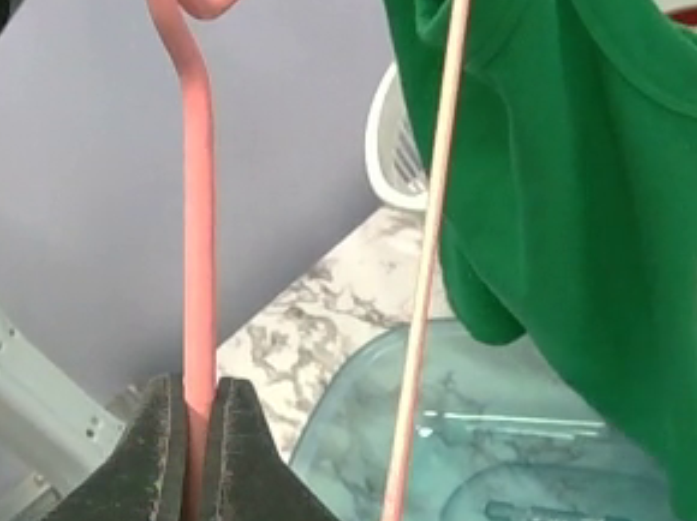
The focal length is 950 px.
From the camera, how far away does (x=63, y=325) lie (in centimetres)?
91.3

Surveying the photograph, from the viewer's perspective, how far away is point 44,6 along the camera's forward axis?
79.6 cm

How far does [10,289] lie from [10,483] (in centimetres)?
22.0

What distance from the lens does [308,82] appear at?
97.1 cm

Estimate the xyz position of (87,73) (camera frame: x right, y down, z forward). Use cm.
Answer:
(-23.7, -17.0, 83.9)

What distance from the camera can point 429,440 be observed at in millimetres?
775

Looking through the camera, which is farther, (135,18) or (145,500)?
(135,18)

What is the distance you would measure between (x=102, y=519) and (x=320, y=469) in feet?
2.15

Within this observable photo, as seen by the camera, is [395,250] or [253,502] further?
[395,250]

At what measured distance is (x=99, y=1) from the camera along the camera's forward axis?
32.35 inches

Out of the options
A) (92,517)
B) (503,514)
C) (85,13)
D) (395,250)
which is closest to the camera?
(92,517)

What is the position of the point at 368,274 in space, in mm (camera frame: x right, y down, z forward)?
(19, 15, 961)

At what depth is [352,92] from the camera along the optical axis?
100.2 centimetres

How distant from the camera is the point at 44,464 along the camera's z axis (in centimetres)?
62.3

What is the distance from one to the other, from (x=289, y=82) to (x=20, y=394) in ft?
1.58

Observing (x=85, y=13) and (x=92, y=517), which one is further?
(x=85, y=13)

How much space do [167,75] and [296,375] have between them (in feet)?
1.02

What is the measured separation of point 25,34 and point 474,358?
1.561ft

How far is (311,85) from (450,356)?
327mm

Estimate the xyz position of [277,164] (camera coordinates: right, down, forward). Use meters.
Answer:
(-0.075, -0.100, 0.981)

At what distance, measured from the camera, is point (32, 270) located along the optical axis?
87.4 centimetres

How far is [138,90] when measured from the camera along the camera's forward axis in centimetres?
87.1

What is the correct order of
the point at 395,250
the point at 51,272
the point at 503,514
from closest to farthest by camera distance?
the point at 503,514
the point at 51,272
the point at 395,250
